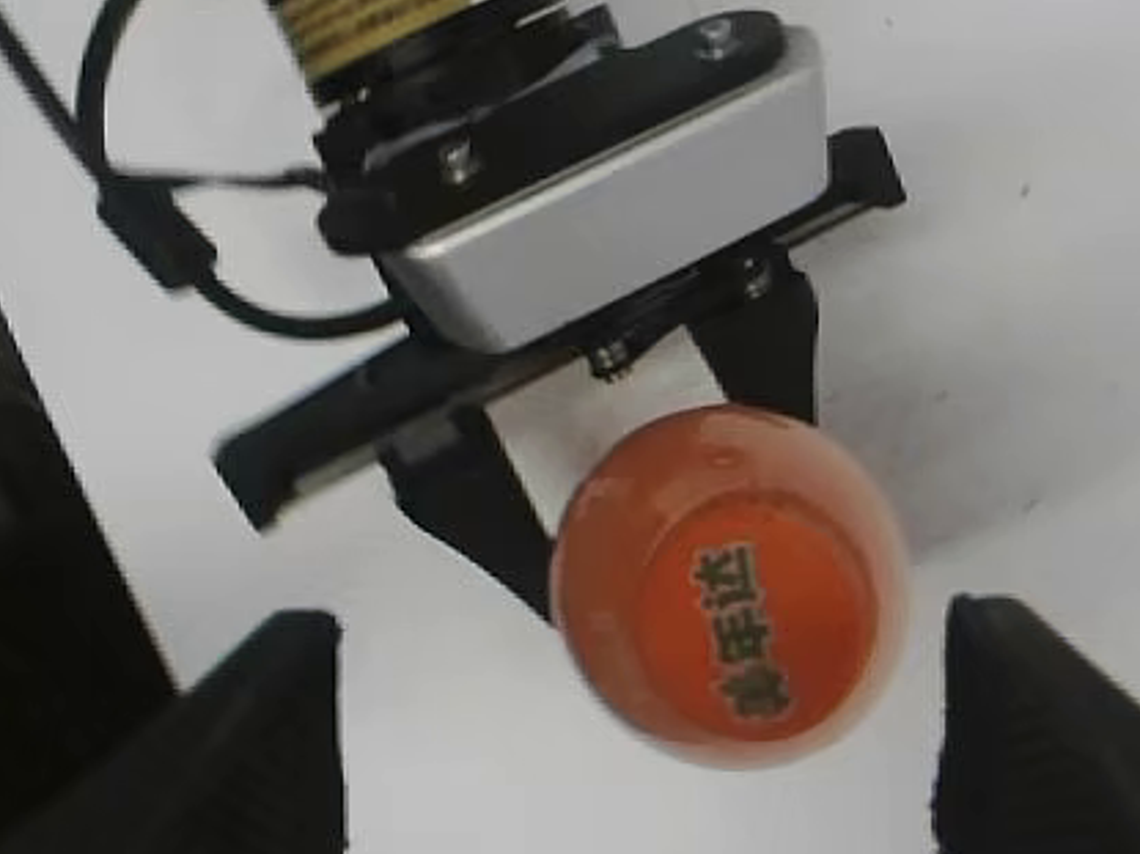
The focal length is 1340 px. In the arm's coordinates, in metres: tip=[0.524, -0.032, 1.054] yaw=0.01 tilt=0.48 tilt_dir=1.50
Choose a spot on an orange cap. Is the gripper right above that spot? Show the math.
Orange cap: pixel (732, 561)
Going straight down, the gripper lands at: (625, 643)
Gap right in the image ≈ 0.012 m
Gap up in the image ≈ 0.011 m
Image right, in the arm's axes = (cos(yaw), sin(yaw)) = (cos(0.01), sin(0.01)) = (1.000, 0.010)
Image up, in the arm's axes = (-sin(yaw), cos(yaw)) = (-0.010, 1.000)
Move = gap right * image right + gap up * image up = 0.012 * (1.000, 0.010) + 0.011 * (-0.010, 1.000) = (0.012, 0.011) m
Goal = tip + move = (0.524, -0.032) + (0.012, 0.011) = (0.536, -0.021) m
Distance to move = sqrt(0.012^2 + 0.011^2) = 0.016 m
Lined up (within 0.02 m)? 0.016 < 0.02, so yes
